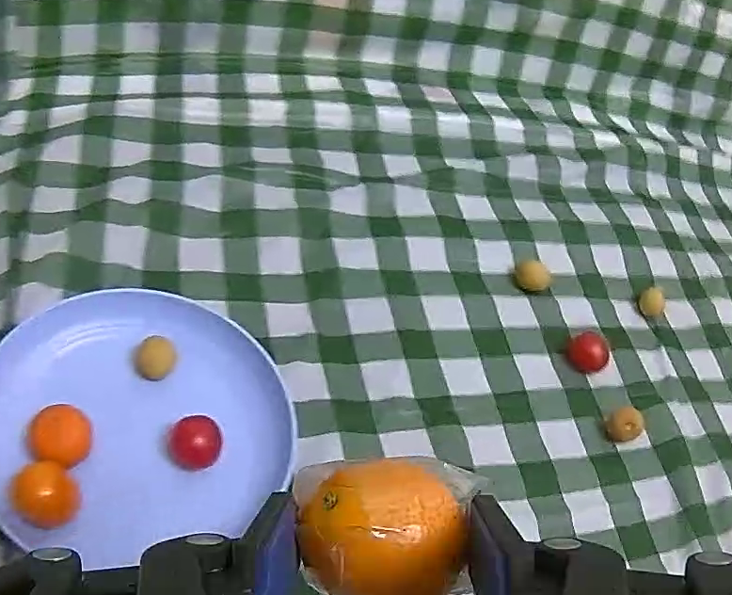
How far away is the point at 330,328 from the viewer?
491 mm

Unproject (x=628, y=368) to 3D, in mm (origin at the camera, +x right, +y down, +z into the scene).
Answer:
(209, 55, 530)

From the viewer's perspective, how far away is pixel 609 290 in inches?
23.00

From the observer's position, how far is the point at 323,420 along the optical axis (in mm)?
434

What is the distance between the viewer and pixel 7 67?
536 mm

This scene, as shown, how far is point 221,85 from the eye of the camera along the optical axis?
630 mm

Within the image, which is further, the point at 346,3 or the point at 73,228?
the point at 346,3

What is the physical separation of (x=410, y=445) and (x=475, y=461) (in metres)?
0.045

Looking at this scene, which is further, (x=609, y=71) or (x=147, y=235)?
(x=609, y=71)

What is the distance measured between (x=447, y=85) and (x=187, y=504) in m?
0.518

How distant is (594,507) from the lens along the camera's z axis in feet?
1.436

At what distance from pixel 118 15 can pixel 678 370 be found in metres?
0.592

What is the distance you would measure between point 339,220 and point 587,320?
8.55 inches

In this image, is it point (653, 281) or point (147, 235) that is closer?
point (147, 235)

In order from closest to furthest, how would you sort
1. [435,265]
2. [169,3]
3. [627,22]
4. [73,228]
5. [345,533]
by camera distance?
1. [345,533]
2. [73,228]
3. [435,265]
4. [169,3]
5. [627,22]

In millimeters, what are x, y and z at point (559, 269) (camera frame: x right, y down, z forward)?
(164, -25, 583)

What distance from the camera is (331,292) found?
0.512 metres

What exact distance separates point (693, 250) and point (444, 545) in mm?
619

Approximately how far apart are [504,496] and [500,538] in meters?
0.335

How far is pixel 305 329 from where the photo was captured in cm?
48.5

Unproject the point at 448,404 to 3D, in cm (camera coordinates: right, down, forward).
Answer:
(5.5, 7.2, 46.7)

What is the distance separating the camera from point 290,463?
38.3 cm

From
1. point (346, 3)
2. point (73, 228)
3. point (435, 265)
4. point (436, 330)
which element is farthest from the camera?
point (346, 3)
